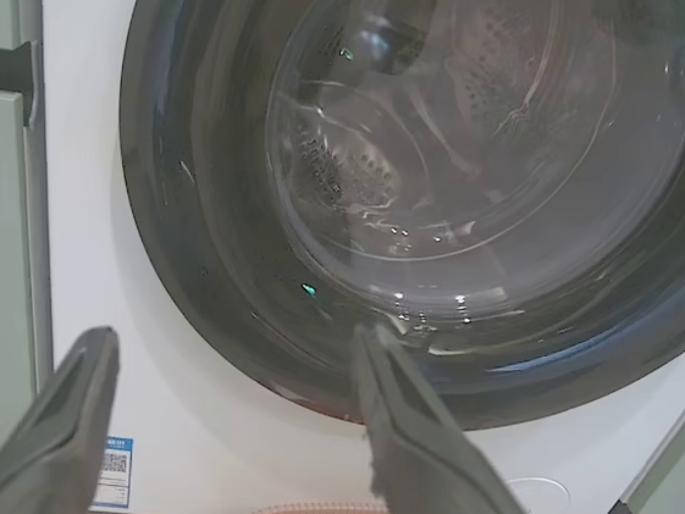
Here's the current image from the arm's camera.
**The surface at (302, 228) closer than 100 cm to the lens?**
Yes

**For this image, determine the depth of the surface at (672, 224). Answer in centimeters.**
48.5 cm

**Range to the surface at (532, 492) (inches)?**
26.4 in

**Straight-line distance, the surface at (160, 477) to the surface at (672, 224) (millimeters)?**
510 mm

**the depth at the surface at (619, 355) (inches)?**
20.5 in

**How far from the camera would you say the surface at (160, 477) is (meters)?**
0.596 m

